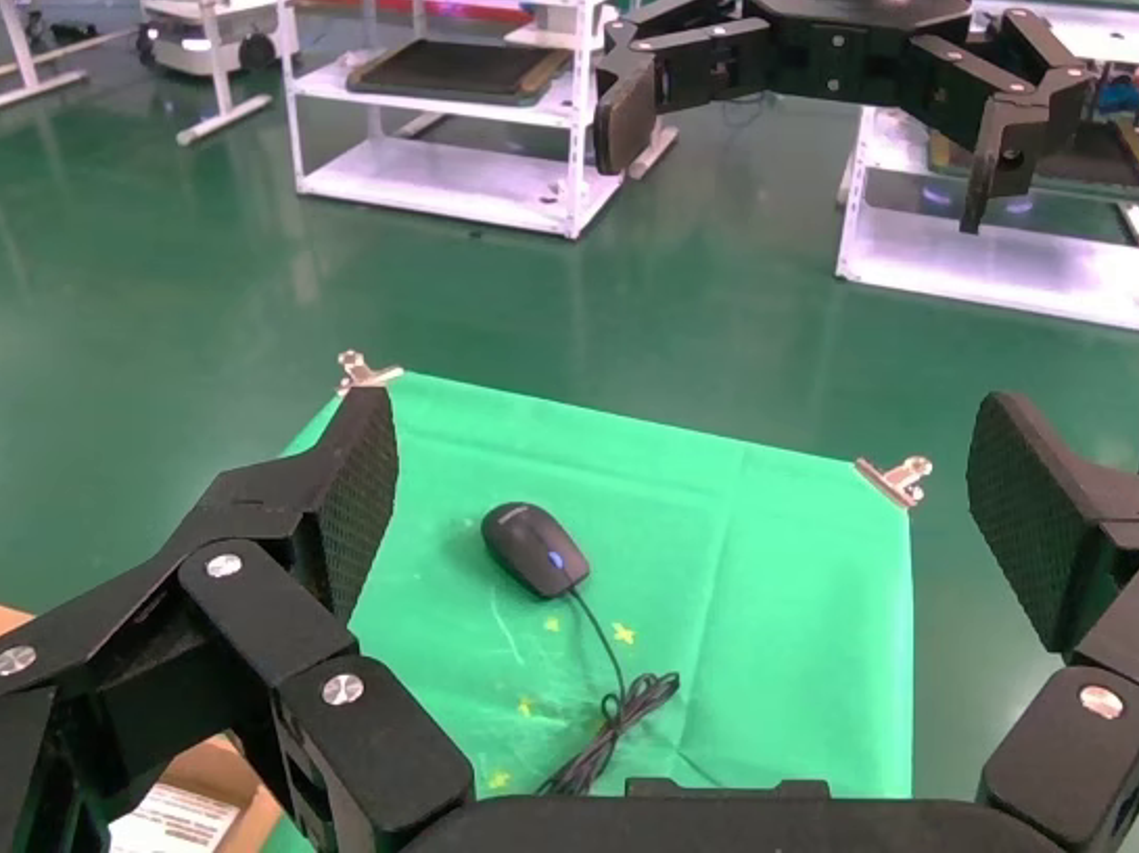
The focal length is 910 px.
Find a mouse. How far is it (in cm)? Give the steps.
Position in the image: (529, 544)
Edges: (509, 571), (558, 523)
Size in the image = √((558 - 509)² + (571 - 523)²) = 69 px
Real size ≈ 9.3 cm
Depth = focal length × real size / size in the image = 910 × 9.3 / 69 = 122.7 cm
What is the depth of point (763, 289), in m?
2.49
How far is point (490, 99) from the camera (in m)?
2.47
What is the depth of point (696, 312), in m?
2.38
